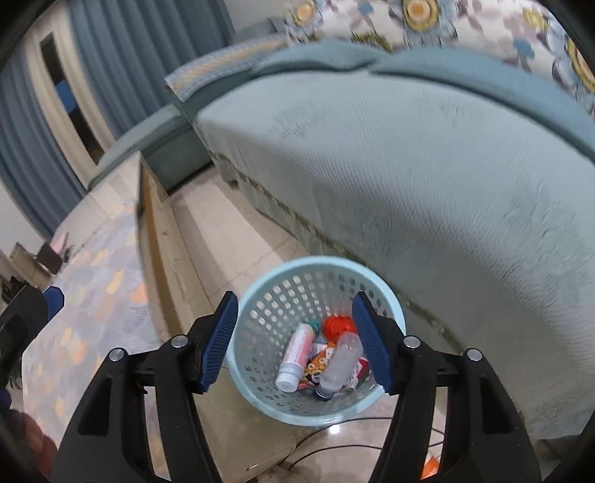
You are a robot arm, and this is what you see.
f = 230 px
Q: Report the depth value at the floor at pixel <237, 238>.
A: 85.4 centimetres
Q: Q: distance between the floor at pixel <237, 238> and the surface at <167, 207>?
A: 42.0 centimetres
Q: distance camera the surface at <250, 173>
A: 65.4 centimetres
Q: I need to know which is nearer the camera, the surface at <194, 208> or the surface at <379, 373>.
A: The surface at <379, 373>
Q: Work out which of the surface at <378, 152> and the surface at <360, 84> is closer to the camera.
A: The surface at <378, 152>
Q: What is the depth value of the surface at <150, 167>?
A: 105.8 centimetres
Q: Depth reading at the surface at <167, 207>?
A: 94.9 centimetres
